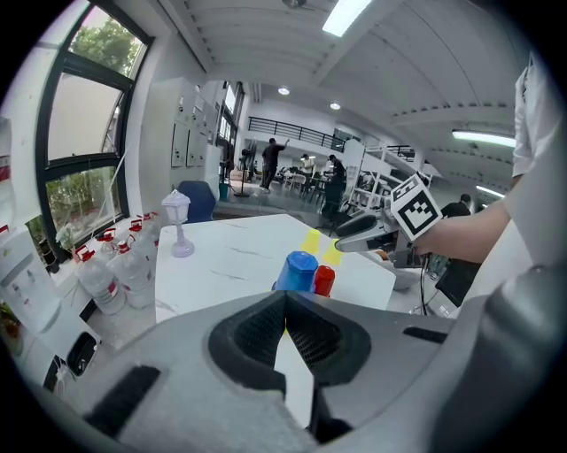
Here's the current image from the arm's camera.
(1) Depth estimate for the red cup at (324, 280), please. Give it in m.
Solution: 0.28 m
(2) Can you tell if the surface at (185, 303) is closer to the camera than the surface at (172, 250)?
Solution: yes
(3) Which is further off, the blue cup at (298, 271) or the surface at (291, 241)?
Solution: the surface at (291, 241)
(4) The surface at (188, 277) vs the surface at (349, 208): is the first one farther from the camera?
Solution: no
(5) Depth order question: does the surface at (355, 247) come after the surface at (237, 228) going away from the camera?
Solution: no
(6) Length of the straight line joining the red cup at (324, 280) and the blue cup at (298, 271) in m?
Solution: 0.14 m
